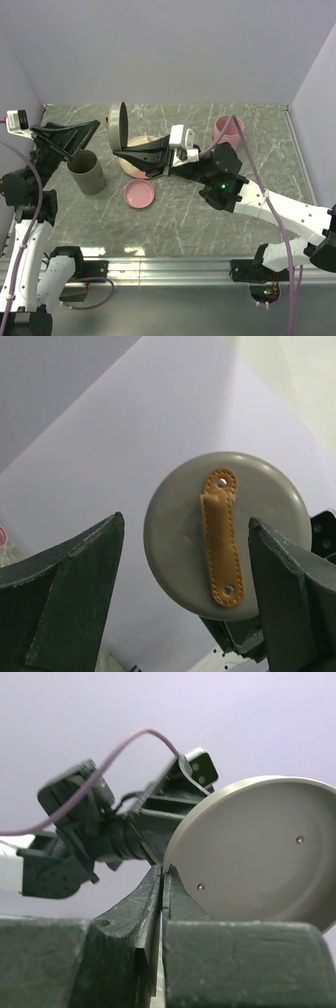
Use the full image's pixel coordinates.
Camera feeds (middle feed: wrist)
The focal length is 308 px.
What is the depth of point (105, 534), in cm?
12.1
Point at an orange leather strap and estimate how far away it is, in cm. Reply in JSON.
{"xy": [222, 540], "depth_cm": 17.3}
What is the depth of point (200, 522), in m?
0.179
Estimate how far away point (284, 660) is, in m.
0.087
